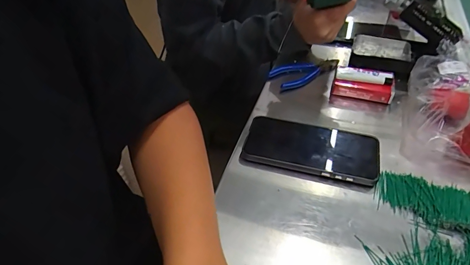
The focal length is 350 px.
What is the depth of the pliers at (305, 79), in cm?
56.9
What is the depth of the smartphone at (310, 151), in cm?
43.9
